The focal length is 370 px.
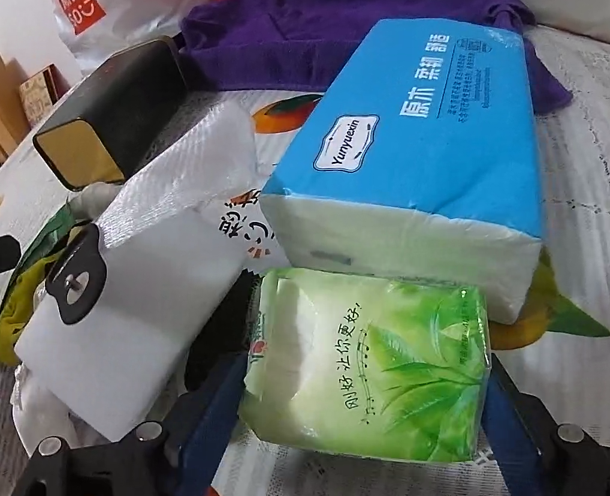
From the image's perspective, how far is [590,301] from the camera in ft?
0.378

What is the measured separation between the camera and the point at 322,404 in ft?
0.317

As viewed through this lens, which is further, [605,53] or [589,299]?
[605,53]

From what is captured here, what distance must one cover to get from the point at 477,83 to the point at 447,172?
0.175 feet

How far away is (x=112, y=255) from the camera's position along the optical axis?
0.102m

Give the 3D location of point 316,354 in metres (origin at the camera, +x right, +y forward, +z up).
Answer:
(0.003, 0.103, -0.030)

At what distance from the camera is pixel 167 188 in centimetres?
11.9

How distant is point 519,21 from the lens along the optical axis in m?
0.225

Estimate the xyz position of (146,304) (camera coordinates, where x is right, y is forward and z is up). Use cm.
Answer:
(-4.9, 10.5, -1.7)

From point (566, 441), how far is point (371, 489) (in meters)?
0.067

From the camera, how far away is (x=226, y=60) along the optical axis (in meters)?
0.263

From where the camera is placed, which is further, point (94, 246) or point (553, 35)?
point (553, 35)

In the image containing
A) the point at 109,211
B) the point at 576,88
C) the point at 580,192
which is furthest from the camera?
the point at 576,88

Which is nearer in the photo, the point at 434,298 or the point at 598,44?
the point at 434,298

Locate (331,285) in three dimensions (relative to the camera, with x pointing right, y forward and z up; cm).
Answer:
(0.8, 11.2, -1.1)

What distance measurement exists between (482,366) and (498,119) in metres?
0.081

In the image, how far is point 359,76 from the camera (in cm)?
14.2

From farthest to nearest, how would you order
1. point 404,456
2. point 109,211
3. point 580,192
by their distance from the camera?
1. point 580,192
2. point 109,211
3. point 404,456

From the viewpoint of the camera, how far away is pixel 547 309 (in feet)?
0.392

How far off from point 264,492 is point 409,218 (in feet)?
0.336

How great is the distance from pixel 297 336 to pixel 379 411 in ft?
0.105

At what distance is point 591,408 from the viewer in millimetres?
92

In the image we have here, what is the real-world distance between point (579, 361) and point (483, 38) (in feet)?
0.505
